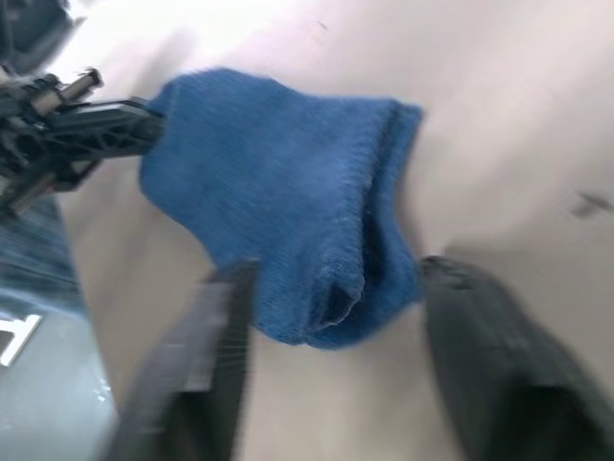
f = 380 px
**If I'm looking through this camera, how far away is pixel [289, 181]?**
About 14.7cm.

**How do pixel [385, 131] and pixel [554, 241] compare, which is closer to the camera?**
Pixel [554, 241].

**camera to pixel [532, 143] distance pls**
About 11.3cm.

**Under 53cm from the camera, pixel [26, 85]? (Y/N)**
Y.

**what's the gap in depth from pixel [212, 351] to pixel [549, 154]**
About 4.8cm.

